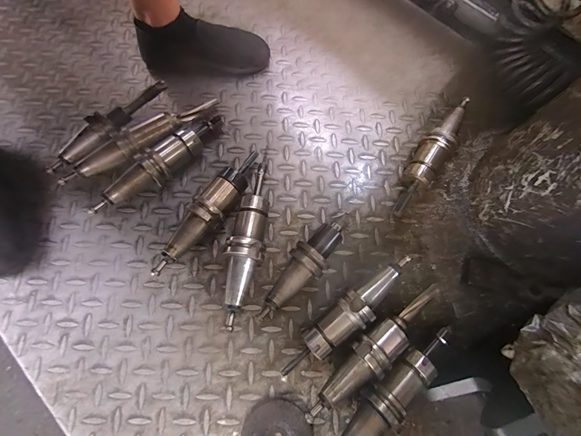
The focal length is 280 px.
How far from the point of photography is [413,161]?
0.471 meters

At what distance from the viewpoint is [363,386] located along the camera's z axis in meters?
0.388

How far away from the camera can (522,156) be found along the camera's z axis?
0.377 metres

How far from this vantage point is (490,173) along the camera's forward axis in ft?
1.448

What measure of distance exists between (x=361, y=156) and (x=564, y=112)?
266 millimetres

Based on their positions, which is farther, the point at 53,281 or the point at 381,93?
the point at 381,93

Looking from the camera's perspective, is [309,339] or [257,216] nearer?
[309,339]

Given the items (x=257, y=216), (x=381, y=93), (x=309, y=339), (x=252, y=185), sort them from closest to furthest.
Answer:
1. (x=309, y=339)
2. (x=257, y=216)
3. (x=252, y=185)
4. (x=381, y=93)

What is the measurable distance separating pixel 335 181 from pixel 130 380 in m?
0.435

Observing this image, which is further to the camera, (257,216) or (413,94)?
(413,94)

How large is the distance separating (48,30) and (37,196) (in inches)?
13.47

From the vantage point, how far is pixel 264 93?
54.4 centimetres

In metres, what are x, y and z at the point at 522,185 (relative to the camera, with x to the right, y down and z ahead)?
(0.316, -0.044, 0.375)

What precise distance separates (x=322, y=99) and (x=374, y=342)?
43.9 cm

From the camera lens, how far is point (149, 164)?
16.70 inches

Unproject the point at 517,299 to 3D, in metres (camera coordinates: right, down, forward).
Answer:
(0.361, 0.130, 0.437)

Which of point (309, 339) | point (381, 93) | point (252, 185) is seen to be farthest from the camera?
point (381, 93)

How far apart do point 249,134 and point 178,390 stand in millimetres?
424

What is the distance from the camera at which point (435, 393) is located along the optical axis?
1.219ft

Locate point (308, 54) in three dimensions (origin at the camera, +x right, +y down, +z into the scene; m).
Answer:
(0.036, -0.336, 0.569)

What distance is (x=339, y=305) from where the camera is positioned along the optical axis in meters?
0.385

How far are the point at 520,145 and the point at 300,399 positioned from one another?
47.7 centimetres

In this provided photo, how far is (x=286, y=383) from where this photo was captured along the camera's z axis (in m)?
0.397
